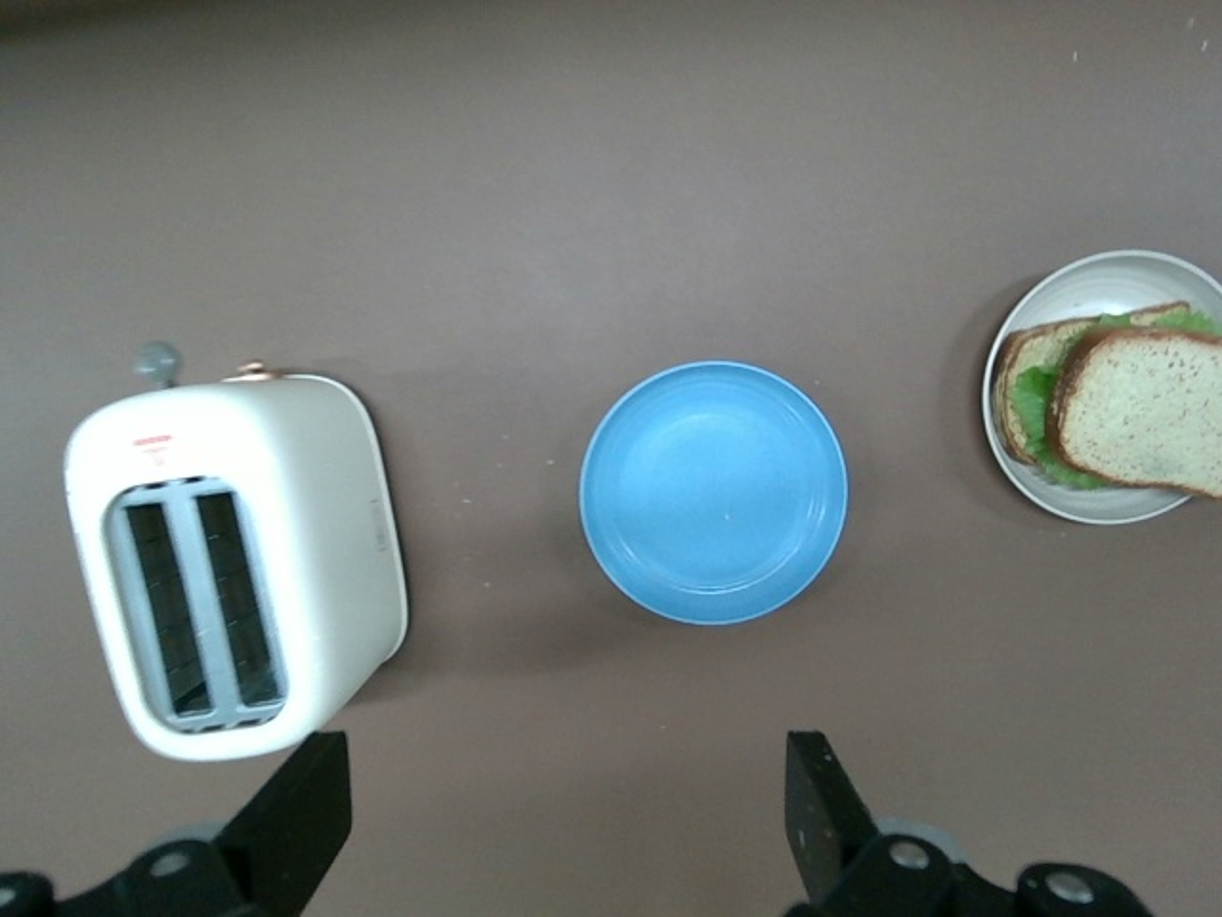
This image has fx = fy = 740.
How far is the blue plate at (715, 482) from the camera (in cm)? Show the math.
Actual span: about 19.8 cm
Edges: (581, 492), (846, 492)
Span in pixels = 846 - 581 = 265 px
Depth = focal length * actual span / span in pixels = 740 * 19.8 / 265 = 55.3 cm
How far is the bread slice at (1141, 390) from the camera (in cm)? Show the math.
Actual span: about 10.9 cm
Edges: (1131, 486), (1148, 328)
Span in pixels = sqrt((1148 - 1131)^2 + (486 - 328)^2) = 159 px
Depth = focal length * actual span / span in pixels = 740 * 10.9 / 159 = 50.7 cm
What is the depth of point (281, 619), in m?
0.42
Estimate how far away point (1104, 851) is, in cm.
61.0
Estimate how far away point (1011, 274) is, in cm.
55.2
